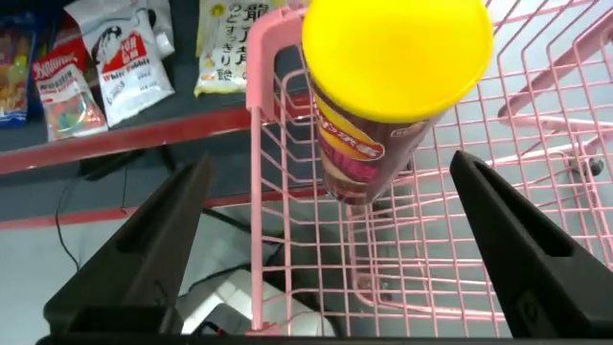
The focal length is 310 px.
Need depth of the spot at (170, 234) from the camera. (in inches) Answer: Around 3.4 in
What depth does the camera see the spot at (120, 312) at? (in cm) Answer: Around 6.3 cm
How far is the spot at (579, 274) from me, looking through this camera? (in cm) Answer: Around 6.9 cm
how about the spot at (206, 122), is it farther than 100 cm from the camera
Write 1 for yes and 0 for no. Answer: 0
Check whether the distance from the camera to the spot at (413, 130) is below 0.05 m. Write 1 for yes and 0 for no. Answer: 0
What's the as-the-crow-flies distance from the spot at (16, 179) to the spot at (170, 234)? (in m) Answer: Around 1.458 m
